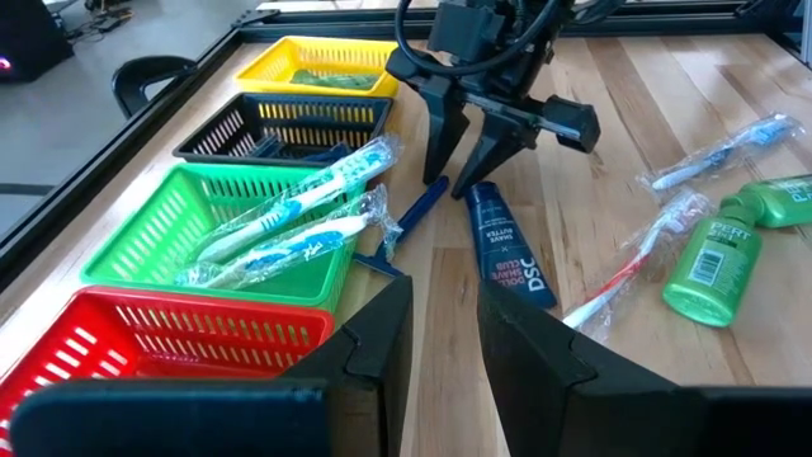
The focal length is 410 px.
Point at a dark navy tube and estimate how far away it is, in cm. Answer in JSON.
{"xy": [509, 265], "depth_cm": 27.6}
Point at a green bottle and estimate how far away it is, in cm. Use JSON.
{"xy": [708, 279], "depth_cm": 24.3}
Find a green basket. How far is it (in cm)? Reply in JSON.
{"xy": [207, 192], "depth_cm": 31.6}
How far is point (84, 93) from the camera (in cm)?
254.6
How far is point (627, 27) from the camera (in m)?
0.549
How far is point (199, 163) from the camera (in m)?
0.312
